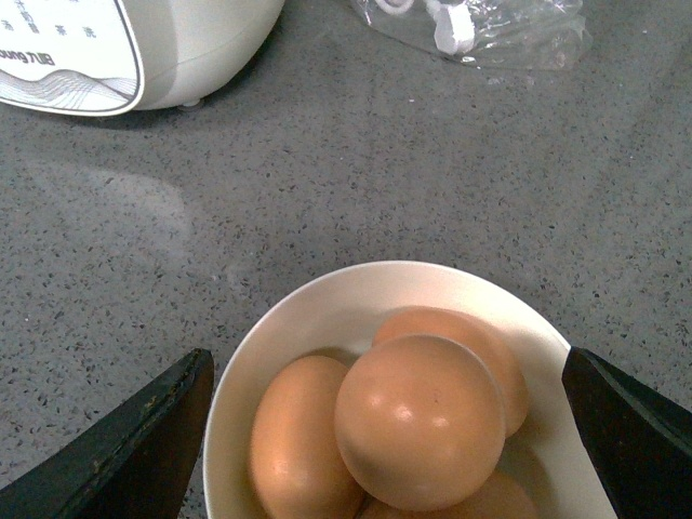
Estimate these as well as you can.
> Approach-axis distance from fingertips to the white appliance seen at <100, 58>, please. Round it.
Looks like 17 cm.
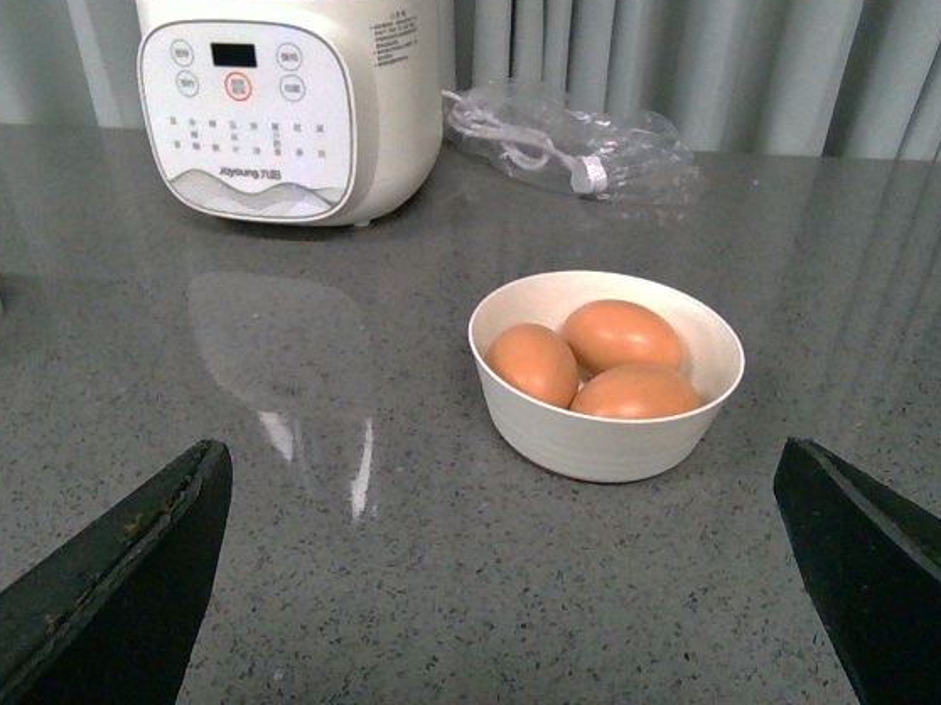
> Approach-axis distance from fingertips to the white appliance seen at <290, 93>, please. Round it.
Looks like 36 cm.
